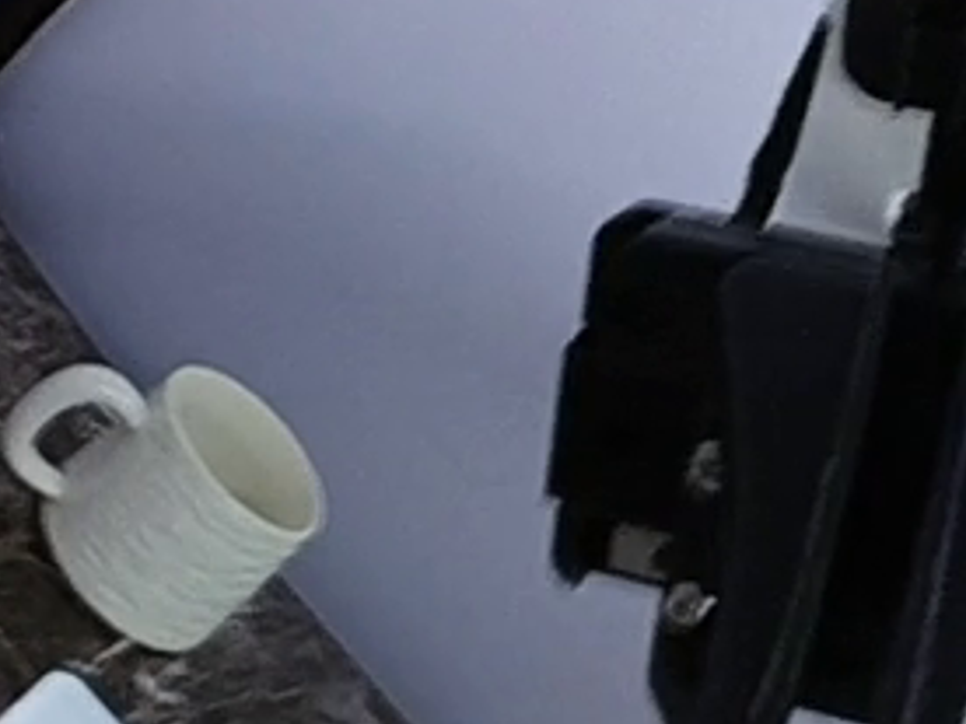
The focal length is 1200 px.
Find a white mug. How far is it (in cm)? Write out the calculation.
Pixel: (169, 519)
Edge pixels: (49, 378), (257, 586)
Span in the image = sqrt((257 - 49)^2 + (586 - 378)^2) = 294 px
Real span ≈ 12.1 cm
Depth = focal length * real span / span in the image = 1200 * 12.1 / 294 = 49.4 cm
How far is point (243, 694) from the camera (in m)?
0.53
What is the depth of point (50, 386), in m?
0.45
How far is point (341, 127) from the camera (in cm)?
65.5
